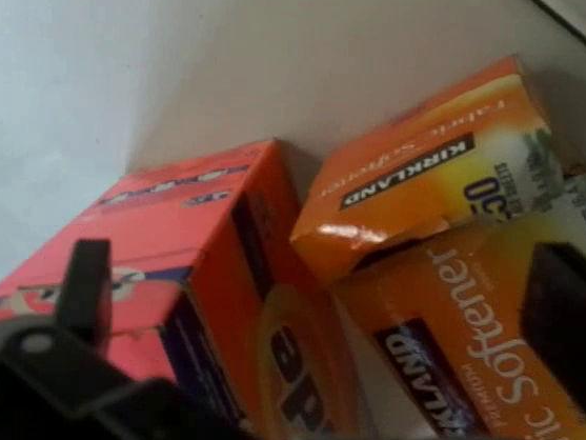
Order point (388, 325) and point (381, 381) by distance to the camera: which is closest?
Point (388, 325).
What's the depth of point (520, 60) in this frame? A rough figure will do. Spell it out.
Forty-one centimetres.
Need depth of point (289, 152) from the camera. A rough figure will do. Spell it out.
Forty-five centimetres.
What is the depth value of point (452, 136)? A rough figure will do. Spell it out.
Thirty-two centimetres.
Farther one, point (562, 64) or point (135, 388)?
Point (562, 64).
